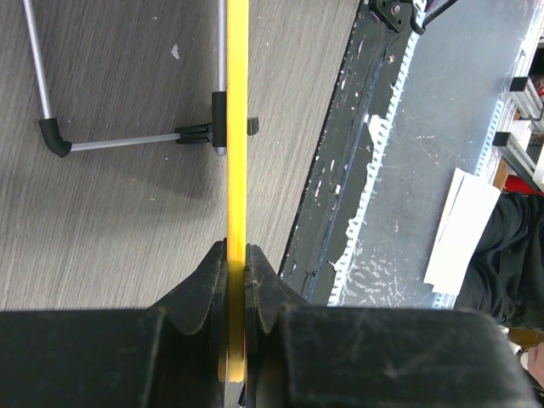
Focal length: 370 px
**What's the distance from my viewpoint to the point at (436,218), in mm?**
666

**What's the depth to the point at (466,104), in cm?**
65.3

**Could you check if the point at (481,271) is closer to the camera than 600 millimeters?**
no

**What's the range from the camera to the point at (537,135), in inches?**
37.3

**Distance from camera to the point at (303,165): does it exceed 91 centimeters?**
no

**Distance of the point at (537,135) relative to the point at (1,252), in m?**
1.112

